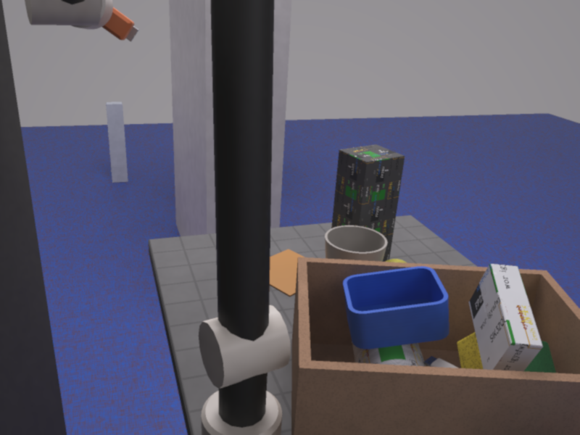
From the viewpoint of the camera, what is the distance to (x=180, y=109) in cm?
237.3

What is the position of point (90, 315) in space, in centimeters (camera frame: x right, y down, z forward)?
(-78.3, 38.5, 210.1)

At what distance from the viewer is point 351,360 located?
0.653m

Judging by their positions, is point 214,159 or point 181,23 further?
point 181,23

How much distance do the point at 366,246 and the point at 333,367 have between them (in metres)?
0.308

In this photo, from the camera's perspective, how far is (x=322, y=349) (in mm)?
669

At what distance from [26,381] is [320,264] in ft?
1.280

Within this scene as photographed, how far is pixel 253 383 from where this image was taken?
0.487 metres

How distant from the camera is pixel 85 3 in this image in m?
0.543

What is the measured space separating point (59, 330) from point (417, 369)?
1847 millimetres

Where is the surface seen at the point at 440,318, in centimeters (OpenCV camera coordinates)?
(15.5, 10.4, 55.1)

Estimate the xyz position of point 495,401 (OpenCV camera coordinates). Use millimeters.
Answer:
(181, 162, 471)

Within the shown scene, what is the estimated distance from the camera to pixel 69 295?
87.46 inches

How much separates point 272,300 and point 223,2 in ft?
1.580

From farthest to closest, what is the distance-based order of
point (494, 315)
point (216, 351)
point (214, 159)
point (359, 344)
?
point (359, 344) > point (494, 315) > point (216, 351) > point (214, 159)

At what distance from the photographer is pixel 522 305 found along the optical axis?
502mm

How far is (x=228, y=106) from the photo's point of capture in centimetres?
39.4

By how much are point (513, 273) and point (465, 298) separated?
0.422ft

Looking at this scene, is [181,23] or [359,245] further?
[181,23]

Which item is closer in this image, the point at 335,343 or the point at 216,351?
the point at 216,351

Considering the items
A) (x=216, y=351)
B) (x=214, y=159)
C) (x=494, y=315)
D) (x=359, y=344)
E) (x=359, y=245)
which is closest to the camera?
(x=214, y=159)

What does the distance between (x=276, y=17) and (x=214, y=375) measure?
1.516m

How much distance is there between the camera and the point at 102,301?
7.192ft
